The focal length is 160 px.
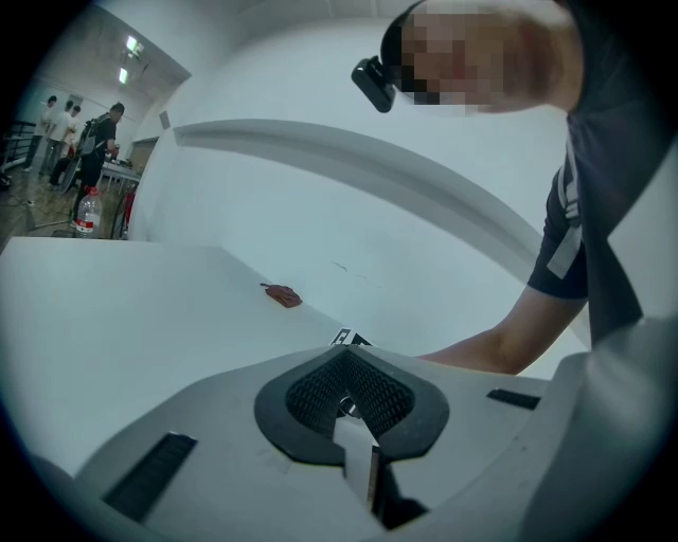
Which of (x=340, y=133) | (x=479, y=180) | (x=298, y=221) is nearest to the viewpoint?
(x=479, y=180)

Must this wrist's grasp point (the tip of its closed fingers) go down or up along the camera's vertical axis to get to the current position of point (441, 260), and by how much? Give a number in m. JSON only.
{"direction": "up", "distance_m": 0.085}

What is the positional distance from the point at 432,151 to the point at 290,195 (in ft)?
2.010

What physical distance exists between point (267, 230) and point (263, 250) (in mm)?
102

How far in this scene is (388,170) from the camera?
1.951 feet

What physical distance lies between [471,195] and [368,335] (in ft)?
2.251

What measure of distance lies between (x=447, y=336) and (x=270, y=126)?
1.280 m

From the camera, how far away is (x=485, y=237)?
20.02 inches

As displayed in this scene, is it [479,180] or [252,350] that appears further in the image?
[479,180]

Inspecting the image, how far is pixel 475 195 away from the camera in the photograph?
1.447 feet

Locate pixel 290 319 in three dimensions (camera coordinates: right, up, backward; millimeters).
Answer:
(-174, -178, -539)

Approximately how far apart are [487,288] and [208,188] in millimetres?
1665

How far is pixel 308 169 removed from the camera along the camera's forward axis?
67.5cm

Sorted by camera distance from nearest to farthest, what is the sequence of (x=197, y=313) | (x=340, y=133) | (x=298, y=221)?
1. (x=197, y=313)
2. (x=340, y=133)
3. (x=298, y=221)

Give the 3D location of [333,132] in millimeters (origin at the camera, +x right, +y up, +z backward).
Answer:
(-27, 543, -521)

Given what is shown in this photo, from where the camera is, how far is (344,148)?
1.989 ft

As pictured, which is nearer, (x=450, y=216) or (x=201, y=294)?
(x=201, y=294)

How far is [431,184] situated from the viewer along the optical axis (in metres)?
0.549

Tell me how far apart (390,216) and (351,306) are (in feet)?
1.315

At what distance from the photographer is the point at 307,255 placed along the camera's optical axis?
2.271 feet

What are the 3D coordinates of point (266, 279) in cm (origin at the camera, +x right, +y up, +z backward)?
(-35.7, -5.3, -73.5)

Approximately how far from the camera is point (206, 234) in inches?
33.66

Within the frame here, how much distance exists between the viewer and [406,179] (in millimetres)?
579

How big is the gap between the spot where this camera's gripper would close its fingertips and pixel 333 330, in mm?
519

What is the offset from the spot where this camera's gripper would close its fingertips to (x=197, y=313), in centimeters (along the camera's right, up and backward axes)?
(-38.7, -6.6, -22.4)

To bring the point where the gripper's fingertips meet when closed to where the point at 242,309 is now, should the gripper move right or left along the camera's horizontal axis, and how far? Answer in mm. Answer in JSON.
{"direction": "left", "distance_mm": 320}
